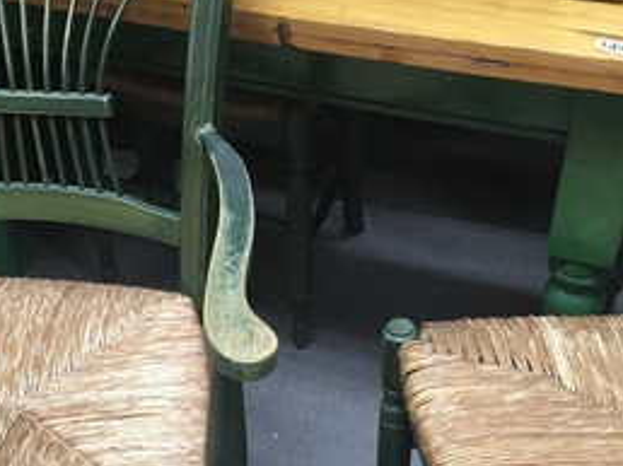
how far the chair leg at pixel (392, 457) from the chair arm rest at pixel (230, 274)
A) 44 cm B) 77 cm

A) 44 cm

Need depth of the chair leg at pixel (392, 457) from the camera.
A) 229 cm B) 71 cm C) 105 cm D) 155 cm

D) 155 cm

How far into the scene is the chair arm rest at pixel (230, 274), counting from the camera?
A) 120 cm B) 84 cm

A) 120 cm

